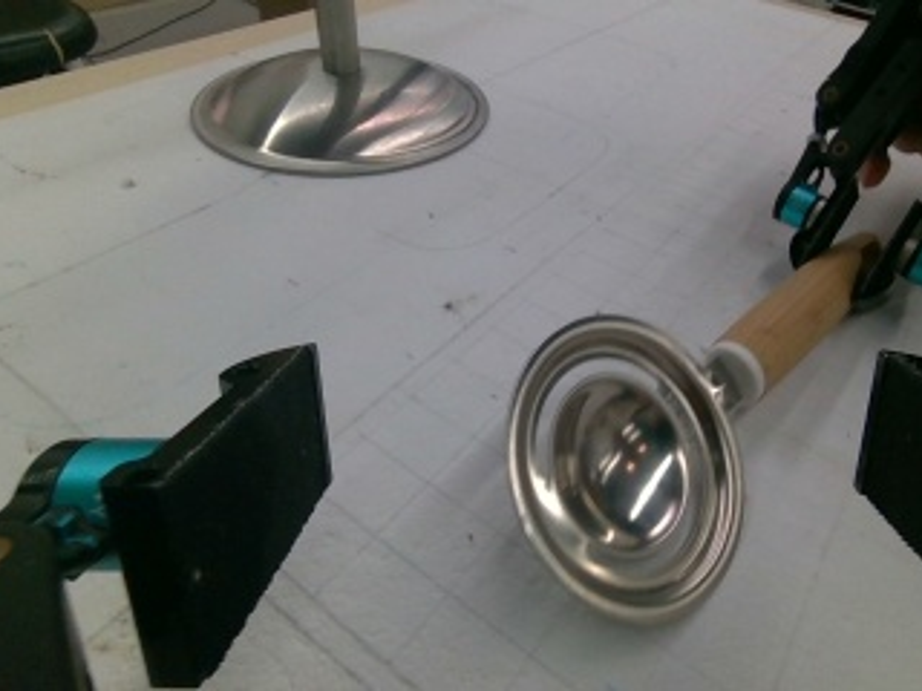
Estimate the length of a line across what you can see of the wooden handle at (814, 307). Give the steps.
Physical size ≈ 2.1 cm
Opposite edges: (791, 279), (831, 328)
Size in pixels = √((831 − 791)² + (328 − 279)²) = 63 px
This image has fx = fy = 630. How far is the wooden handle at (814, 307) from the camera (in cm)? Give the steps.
Depth = focal length × physical size ÷ size in pixels = 630 × 2.1 ÷ 63 = 21.0 cm
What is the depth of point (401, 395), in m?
0.185
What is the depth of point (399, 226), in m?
0.253
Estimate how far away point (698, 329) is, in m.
0.221
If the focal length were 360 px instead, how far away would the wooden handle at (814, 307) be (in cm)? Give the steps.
Depth = focal length × physical size ÷ size in pixels = 360 × 2.1 ÷ 63 = 12.0 cm
